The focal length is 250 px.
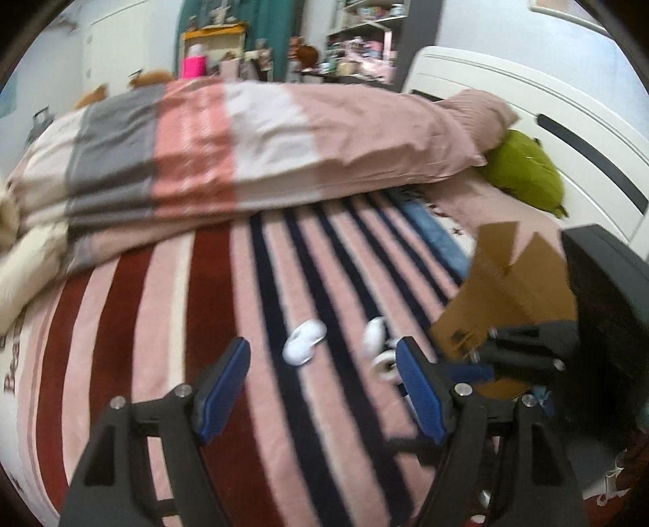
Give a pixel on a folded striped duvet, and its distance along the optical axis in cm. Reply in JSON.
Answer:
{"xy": [243, 154], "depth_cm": 41.0}

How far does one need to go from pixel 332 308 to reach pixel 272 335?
9.2cm

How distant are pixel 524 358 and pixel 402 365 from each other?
0.089 meters

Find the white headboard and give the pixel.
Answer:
[527, 101]

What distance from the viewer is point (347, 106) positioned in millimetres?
486

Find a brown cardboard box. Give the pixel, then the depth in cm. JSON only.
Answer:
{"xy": [499, 291], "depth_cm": 19.5}

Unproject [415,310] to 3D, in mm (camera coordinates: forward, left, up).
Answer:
(357, -138, -55)

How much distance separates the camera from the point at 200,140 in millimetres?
369

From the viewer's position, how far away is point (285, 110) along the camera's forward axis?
43.5 cm

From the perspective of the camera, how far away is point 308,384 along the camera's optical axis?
262 mm

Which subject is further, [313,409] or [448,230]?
[448,230]

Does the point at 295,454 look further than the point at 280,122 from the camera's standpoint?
No

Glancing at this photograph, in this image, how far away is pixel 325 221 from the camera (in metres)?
0.496

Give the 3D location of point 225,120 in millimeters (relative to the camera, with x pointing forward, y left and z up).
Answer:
(391, 192, 303)

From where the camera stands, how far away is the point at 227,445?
0.193m

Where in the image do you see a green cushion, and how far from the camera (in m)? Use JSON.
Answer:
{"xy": [523, 170], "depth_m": 0.502}

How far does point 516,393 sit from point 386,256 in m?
0.314

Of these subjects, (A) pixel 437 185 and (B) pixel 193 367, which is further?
(A) pixel 437 185

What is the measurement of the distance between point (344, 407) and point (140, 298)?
319 mm

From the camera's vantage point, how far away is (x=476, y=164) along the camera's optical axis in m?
0.473

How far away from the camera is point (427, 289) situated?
392 mm

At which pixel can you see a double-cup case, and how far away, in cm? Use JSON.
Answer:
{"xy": [304, 341], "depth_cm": 28.9}
